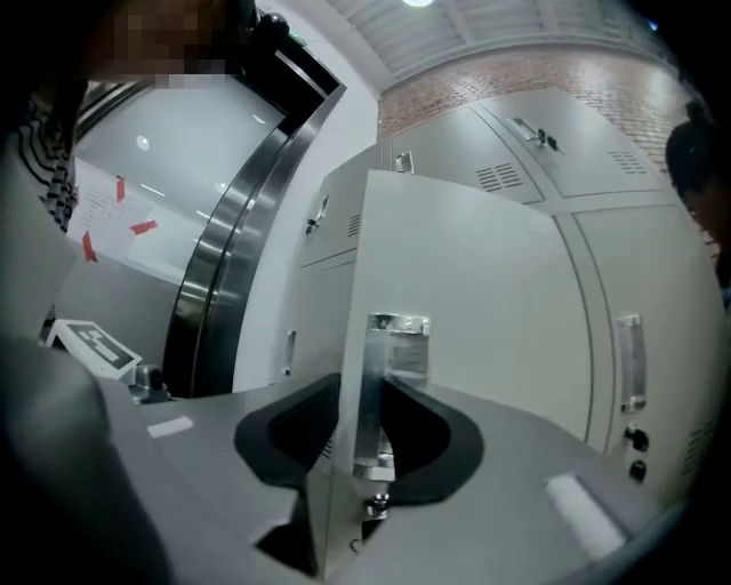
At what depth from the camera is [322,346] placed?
31.9 cm

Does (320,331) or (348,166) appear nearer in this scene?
(320,331)

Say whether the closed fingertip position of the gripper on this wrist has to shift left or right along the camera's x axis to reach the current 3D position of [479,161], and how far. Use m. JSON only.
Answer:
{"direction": "right", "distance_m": 0.219}

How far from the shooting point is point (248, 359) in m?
0.360

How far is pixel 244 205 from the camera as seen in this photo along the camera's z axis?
558 millimetres

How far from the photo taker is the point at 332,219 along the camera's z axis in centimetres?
45.2

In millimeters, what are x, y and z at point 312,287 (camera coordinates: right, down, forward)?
(-130, -8, 402)

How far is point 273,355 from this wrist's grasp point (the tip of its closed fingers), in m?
0.404

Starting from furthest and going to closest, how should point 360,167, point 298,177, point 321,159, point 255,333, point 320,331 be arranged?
1. point 321,159
2. point 298,177
3. point 360,167
4. point 255,333
5. point 320,331

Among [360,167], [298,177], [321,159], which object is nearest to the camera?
[360,167]

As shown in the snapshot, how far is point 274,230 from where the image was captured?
0.464 m

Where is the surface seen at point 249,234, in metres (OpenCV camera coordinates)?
(-0.310, -0.148, 0.394)

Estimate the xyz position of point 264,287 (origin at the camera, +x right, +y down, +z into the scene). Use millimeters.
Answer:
(-274, -8, 423)

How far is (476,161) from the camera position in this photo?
0.250m

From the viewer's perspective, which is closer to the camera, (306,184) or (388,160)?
(388,160)

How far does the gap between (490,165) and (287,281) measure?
0.558 metres

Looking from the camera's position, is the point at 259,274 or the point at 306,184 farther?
the point at 306,184

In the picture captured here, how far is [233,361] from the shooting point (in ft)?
1.068

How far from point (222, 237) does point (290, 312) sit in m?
0.400

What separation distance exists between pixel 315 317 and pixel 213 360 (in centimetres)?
25.9

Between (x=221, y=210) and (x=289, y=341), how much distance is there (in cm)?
54.6

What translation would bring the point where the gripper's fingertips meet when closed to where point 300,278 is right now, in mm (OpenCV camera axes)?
(-170, -86, 341)

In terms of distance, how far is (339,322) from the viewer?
31.4 centimetres

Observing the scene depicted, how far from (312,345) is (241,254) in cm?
29.1

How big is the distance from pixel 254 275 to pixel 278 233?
0.508 feet

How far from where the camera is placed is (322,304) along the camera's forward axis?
0.359m

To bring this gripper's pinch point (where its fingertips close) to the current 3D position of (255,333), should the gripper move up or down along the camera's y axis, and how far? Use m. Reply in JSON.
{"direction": "down", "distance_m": 0.055}
